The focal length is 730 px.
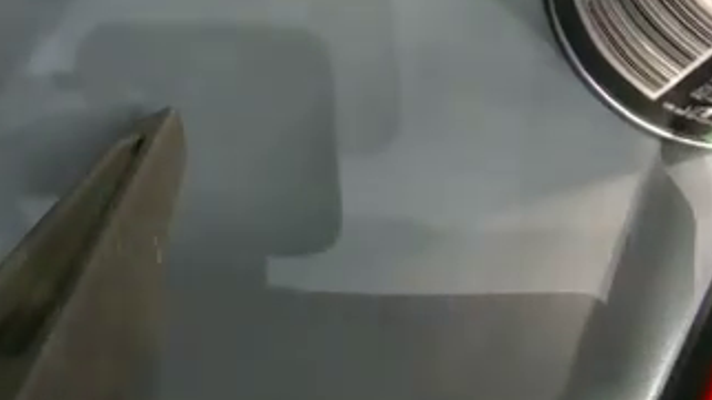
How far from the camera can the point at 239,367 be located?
137 millimetres

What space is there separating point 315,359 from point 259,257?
0.072 feet

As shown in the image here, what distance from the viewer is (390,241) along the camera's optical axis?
5.56 inches

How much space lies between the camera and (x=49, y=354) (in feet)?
0.264

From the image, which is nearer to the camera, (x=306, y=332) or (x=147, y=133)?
(x=147, y=133)

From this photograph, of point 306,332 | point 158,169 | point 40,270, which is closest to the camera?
point 40,270

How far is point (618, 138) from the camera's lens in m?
0.148

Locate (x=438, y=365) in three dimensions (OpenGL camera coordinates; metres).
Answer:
(0.016, -0.031, -0.136)

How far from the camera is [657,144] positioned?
0.148 meters

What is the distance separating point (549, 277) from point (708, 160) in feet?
0.147

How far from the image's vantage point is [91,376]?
0.090 meters

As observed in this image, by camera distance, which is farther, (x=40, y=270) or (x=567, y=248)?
(x=567, y=248)

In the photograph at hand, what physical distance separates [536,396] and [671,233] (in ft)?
0.144

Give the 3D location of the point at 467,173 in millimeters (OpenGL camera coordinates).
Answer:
(23, 5, -144)

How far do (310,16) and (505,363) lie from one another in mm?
81

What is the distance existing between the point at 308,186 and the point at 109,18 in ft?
0.181

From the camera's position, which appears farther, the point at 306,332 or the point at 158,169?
the point at 306,332

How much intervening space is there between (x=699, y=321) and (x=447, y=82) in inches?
2.78

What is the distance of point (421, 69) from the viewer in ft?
0.490

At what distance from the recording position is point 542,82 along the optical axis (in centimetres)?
14.9

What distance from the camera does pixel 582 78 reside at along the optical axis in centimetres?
14.9

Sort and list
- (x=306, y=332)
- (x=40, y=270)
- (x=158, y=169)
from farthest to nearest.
(x=306, y=332), (x=158, y=169), (x=40, y=270)

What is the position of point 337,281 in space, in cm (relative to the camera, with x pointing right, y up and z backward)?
(-0.3, -1.5, -14.0)
